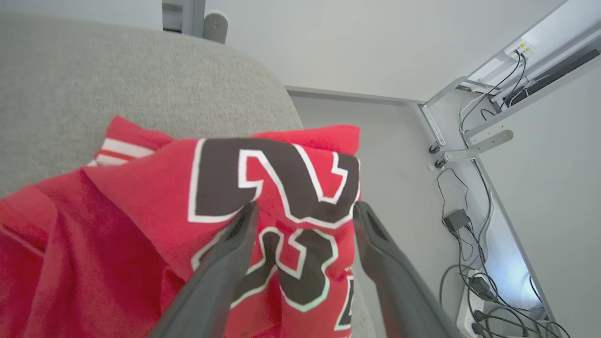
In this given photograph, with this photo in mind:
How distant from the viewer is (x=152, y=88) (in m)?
0.210

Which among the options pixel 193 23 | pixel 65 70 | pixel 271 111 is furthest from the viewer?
pixel 193 23

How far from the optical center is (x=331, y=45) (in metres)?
0.550

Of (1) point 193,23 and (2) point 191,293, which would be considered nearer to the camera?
(2) point 191,293

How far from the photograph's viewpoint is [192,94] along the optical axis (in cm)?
22.8

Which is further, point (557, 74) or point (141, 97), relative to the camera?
point (557, 74)

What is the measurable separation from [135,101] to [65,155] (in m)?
0.071

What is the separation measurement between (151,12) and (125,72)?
0.201 metres

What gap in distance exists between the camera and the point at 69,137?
0.158 metres

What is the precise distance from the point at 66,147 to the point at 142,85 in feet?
0.281

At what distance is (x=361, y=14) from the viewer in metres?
0.499

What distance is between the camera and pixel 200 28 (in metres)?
0.385

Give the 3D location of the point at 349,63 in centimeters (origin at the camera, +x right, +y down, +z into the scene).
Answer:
(13.2, -33.4, 62.5)

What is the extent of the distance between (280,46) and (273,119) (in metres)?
0.337

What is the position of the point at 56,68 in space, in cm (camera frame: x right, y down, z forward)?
(-20.0, -9.6, 17.8)

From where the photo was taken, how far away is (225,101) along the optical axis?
0.245 m

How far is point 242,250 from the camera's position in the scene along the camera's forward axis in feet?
0.271

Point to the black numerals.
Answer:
(281, 178)
